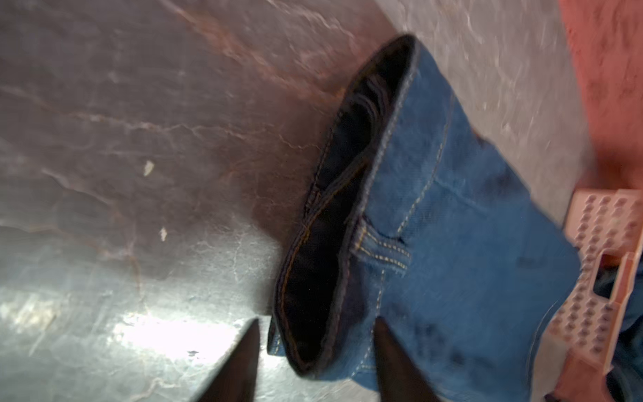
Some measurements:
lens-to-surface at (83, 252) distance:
9.7 centimeters.
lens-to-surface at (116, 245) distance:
10.2 centimeters.
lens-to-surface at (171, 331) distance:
11.9 centimeters.
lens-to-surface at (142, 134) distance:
10.0 centimeters.
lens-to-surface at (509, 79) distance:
25.0 centimeters.
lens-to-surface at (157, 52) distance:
9.8 centimeters.
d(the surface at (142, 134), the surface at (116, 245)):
4.7 centimeters.
